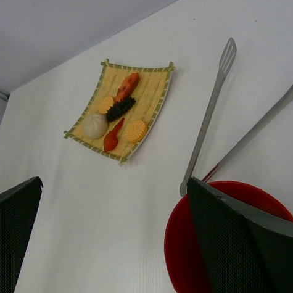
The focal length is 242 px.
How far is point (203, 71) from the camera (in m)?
0.445
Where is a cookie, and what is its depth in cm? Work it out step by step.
Location: (135, 130)
Edge pixels: (127, 140), (145, 123)
Apparent span = √((145 − 127)² + (140 − 123)²) = 25 px
Physical span ≈ 4.8 cm
Depth = focal length × physical span ÷ apparent span = 242 × 4.8 ÷ 25 = 46.5 cm
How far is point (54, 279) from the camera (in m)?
0.471
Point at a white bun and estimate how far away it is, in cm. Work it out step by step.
Location: (94, 126)
Edge pixels: (91, 114), (99, 138)
Apparent span = √((99 − 91)² + (138 − 114)²) = 25 px
Physical span ≈ 5.5 cm
Depth = focal length × physical span ÷ apparent span = 242 × 5.5 ÷ 25 = 53.2 cm
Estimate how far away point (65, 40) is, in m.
0.733
